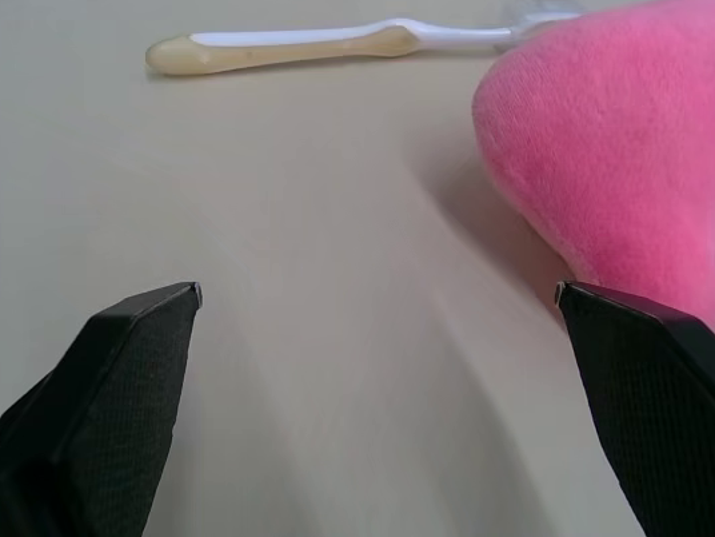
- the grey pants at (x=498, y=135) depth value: not in frame
- pixel of the plush: (x=642, y=175)
